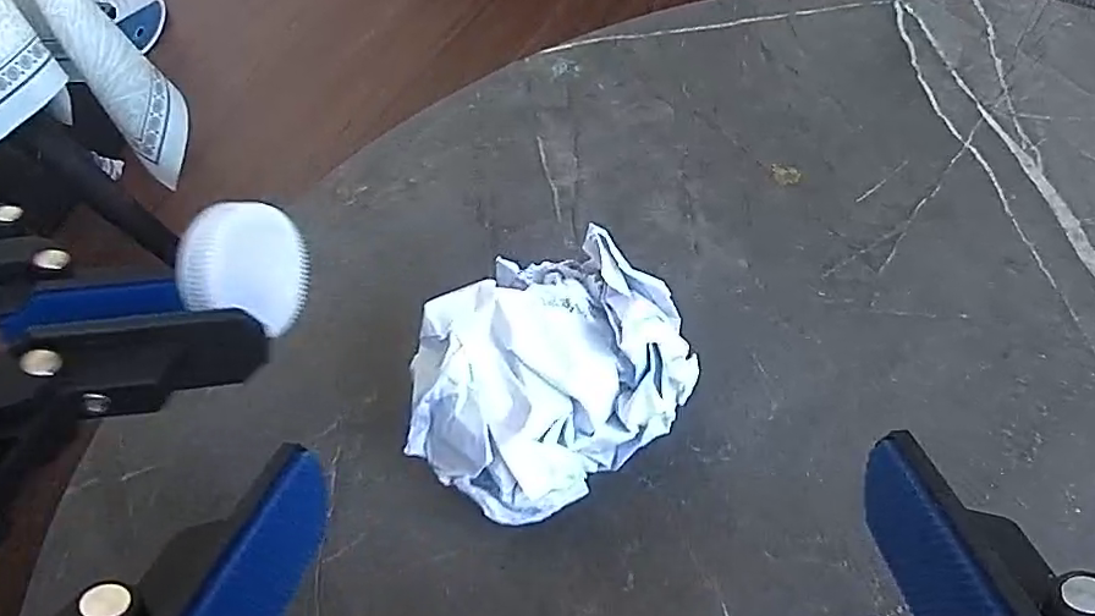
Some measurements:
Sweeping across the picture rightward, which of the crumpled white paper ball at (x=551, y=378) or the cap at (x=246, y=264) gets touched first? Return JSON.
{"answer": "the cap"}

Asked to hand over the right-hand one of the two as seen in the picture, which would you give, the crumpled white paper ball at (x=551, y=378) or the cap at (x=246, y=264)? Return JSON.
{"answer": "the crumpled white paper ball"}

